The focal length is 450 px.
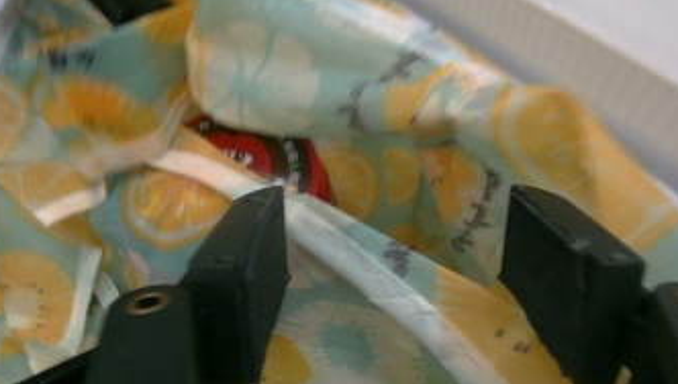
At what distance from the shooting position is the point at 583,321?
0.07 metres

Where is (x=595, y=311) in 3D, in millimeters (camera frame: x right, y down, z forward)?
(43, 20, 70)

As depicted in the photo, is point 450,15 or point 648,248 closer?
point 648,248

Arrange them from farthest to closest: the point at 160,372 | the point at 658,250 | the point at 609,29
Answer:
the point at 609,29 > the point at 658,250 > the point at 160,372

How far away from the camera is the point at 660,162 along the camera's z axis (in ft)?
0.62

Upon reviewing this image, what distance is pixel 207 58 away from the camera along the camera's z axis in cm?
14.2

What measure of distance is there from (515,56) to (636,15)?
71 millimetres

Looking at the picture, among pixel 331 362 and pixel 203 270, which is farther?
pixel 331 362

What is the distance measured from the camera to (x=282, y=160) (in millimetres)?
140

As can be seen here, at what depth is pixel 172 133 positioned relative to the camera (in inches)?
5.94

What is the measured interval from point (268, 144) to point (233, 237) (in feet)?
0.23

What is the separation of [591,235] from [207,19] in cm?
12.1

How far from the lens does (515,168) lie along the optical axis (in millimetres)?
117

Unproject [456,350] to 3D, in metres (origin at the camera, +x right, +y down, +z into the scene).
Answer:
(0.025, 0.034, 0.092)

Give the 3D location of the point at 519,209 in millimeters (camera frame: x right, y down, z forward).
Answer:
(39, 4, 93)

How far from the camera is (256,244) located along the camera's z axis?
7.9 centimetres

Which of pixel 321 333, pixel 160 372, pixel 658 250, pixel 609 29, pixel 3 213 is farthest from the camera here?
pixel 609 29

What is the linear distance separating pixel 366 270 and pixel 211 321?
1.62 inches

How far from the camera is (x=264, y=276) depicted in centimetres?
8.0

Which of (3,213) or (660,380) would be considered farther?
(3,213)

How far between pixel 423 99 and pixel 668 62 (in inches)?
6.59

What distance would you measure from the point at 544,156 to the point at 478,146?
2.0 centimetres

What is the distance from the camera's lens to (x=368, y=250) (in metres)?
0.11
